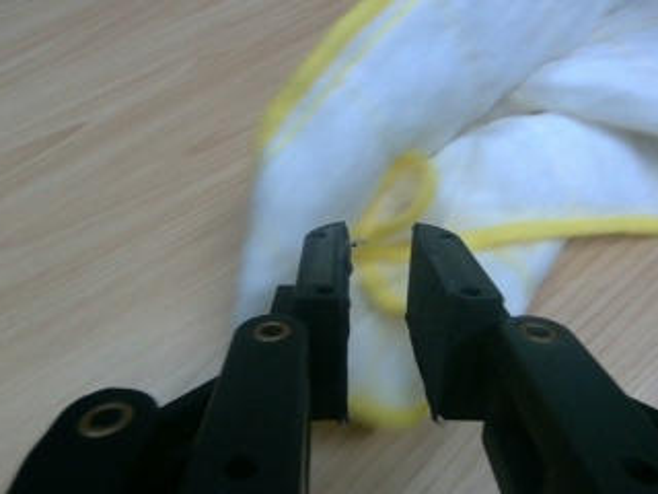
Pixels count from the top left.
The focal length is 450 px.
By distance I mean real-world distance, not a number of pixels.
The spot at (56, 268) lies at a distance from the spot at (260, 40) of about 16cm.
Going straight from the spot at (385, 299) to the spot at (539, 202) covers 7cm.
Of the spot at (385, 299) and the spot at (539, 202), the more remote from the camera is the spot at (539, 202).
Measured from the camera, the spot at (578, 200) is 17cm away.
